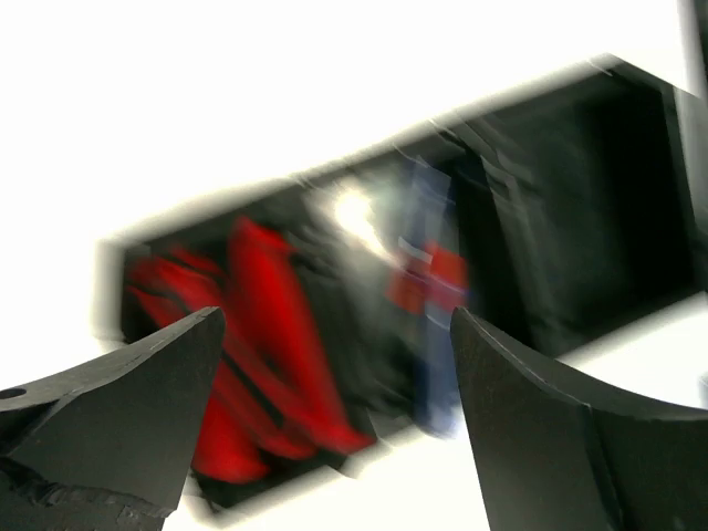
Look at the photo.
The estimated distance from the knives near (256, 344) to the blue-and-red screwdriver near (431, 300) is 11.4 cm.
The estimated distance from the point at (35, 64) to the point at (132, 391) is 28.3 cm.
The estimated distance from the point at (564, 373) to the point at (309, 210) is 18.0 cm.
